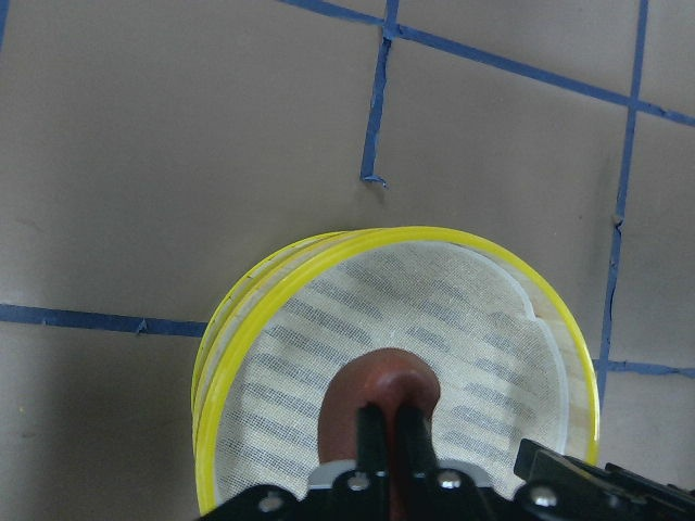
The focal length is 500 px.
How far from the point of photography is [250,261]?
1.138 ft

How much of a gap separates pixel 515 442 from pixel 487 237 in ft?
0.53

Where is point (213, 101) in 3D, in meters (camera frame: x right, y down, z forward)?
(-0.092, -0.108, 0.337)

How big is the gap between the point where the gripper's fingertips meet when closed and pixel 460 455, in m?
0.17

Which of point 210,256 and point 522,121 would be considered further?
point 522,121

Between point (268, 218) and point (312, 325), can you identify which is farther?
point (268, 218)

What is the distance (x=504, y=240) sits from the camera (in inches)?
16.26

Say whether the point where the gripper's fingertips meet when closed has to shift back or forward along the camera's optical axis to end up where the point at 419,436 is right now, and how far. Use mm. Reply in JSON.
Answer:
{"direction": "back", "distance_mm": 22}

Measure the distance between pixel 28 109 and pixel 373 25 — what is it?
0.24 meters

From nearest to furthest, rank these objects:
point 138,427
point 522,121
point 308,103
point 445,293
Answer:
point 445,293 → point 138,427 → point 308,103 → point 522,121

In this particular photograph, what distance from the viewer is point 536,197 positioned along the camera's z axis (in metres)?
0.42

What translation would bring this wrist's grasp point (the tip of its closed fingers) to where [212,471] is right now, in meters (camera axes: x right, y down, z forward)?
(-0.076, 0.039, 0.072)

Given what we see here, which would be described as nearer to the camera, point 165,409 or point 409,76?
point 165,409

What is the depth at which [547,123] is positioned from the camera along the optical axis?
425mm

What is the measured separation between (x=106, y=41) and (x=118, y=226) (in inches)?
4.57

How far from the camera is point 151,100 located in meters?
0.33

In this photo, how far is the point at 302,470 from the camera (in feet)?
0.90

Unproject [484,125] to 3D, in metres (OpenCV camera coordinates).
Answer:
(0.108, -0.111, 0.406)

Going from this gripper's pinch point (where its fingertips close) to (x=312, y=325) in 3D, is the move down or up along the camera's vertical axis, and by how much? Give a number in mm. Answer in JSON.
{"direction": "up", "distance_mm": 24}

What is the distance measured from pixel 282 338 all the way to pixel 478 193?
21.8cm

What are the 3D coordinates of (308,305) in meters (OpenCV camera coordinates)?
(-0.022, 0.023, 0.269)

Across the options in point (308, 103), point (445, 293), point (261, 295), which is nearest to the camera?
point (261, 295)

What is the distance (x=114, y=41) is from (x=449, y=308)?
267 millimetres

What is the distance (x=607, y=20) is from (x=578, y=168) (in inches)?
5.41

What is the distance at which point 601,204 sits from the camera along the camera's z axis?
0.44 meters

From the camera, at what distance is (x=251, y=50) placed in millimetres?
345

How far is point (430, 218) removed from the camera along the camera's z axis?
39.1cm
